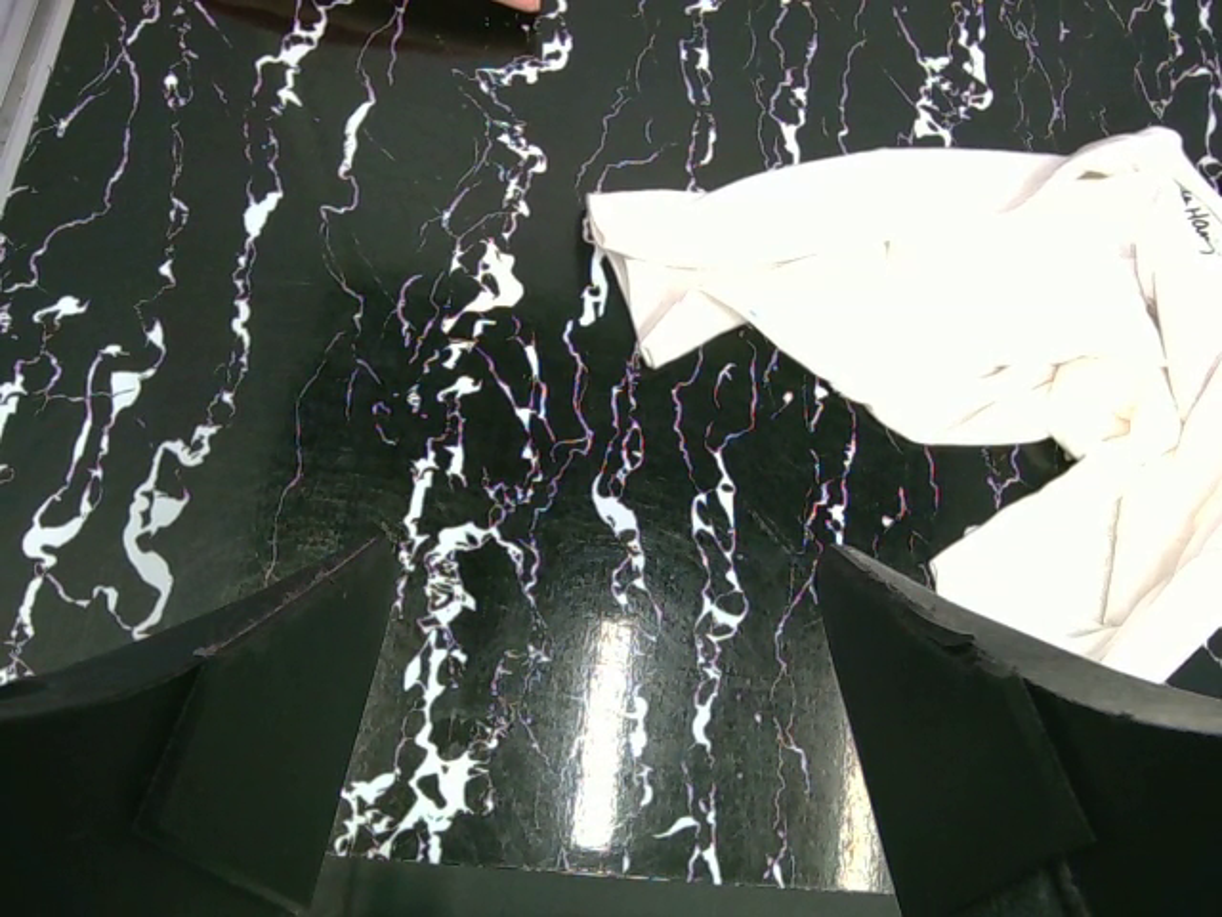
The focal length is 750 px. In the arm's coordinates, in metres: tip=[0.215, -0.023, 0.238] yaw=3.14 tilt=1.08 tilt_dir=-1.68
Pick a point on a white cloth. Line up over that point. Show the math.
White cloth: at (990, 297)
Spot straight below the gripper: (509, 595)
Error right in the image ≈ 0.274 m
Error up in the image ≈ 0.178 m
Image right, in the arm's axes = (cos(yaw), sin(yaw)) = (cos(3.14), sin(3.14)) = (-1.000, 0.002)
Image up, in the arm's axes = (-sin(yaw), cos(yaw)) = (-0.002, -1.000)
Move = error right × image right + error up × image up = 0.274 × (-1.000, 0.002) + 0.178 × (-0.002, -1.000) = (-0.274, -0.177) m
Goal = tip + move = (0.215, -0.023) + (-0.274, -0.177) = (-0.059, -0.200) m
Distance to move = √((-0.274)² + (-0.177)²) = 0.326 m
Lined up before the move (within 0.02 m)? 0.326 ≥ 0.02, so no
